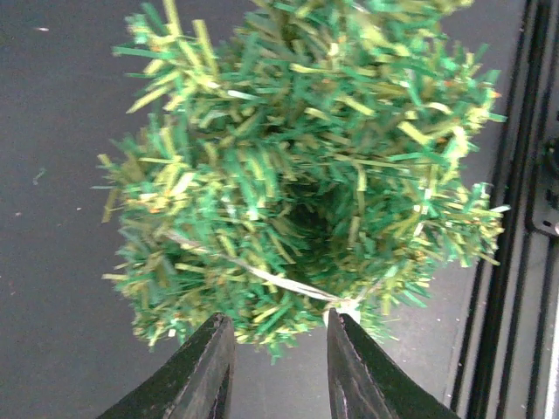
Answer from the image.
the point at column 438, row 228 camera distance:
13.7 cm.
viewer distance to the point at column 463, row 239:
14.1 cm.
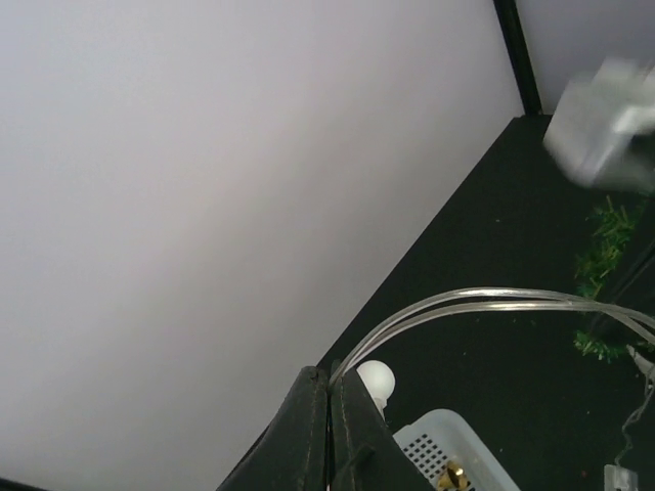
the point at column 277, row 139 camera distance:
64.1 cm.
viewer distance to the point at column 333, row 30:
64.4 cm.
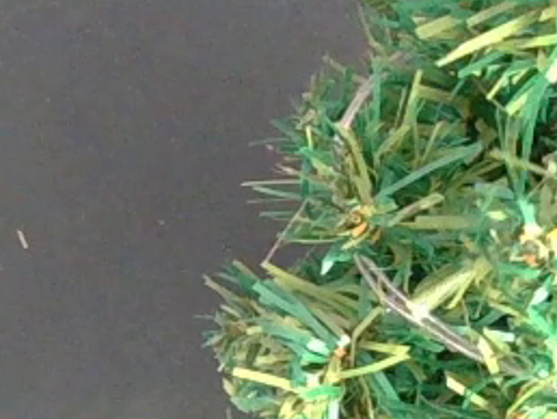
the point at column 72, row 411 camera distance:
36.1 cm.
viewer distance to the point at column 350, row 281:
16.4 cm.
